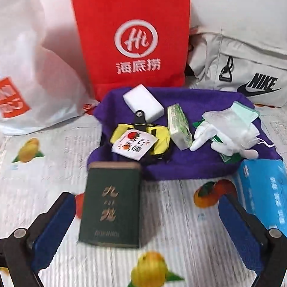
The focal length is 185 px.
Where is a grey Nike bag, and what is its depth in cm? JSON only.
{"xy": [249, 73], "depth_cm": 37.1}
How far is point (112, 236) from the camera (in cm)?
20.4
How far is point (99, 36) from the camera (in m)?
0.312
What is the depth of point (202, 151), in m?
0.348
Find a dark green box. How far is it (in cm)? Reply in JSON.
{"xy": [110, 205], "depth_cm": 22.8}
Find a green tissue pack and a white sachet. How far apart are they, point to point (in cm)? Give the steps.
Green tissue pack: at (179, 127), depth: about 31.5 cm
White sachet: at (134, 144), depth: about 31.6 cm
Offset across the image: about 8.3 cm
Depth offset = 31.6 - 31.5 = 0.1 cm
Distance = sqrt(offset across the image^2 + depth offset^2) = sqrt(8.3^2 + 0.1^2) = 8.3 cm
